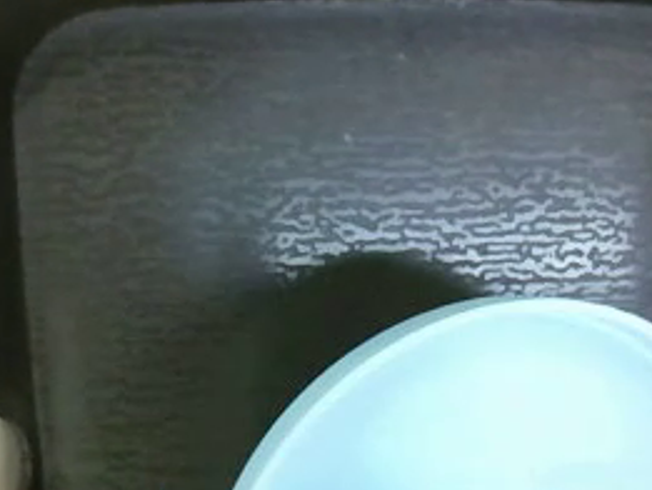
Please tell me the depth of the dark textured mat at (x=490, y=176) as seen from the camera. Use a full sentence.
The z-distance from the camera to the dark textured mat at (x=490, y=176) is 20.6 centimetres.
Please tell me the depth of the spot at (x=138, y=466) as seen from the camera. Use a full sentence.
The z-distance from the camera to the spot at (x=138, y=466) is 19.0 centimetres.
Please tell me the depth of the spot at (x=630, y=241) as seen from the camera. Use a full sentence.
The z-distance from the camera to the spot at (x=630, y=241) is 21.9 centimetres.
